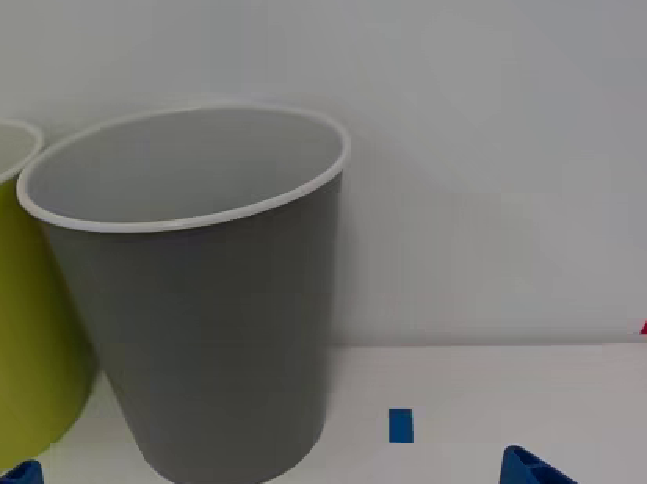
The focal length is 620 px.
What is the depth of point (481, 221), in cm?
50.3
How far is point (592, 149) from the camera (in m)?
0.457
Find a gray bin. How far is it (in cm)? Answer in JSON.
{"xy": [206, 278], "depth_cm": 33.0}
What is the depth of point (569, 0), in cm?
40.0
